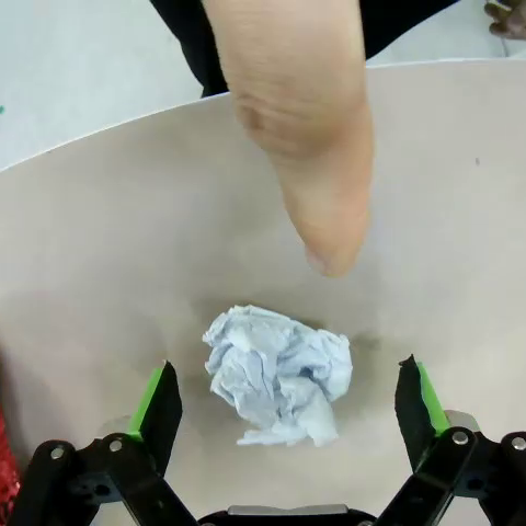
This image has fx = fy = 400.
For a 1in opening, is the paper ball narrow enough?
no
Let me check the distance from the bench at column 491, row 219 to the paper ball at column 278, row 374.
approx. 4.5in
In this picture, how far from the camera is the paper ball?
approx. 5.4in
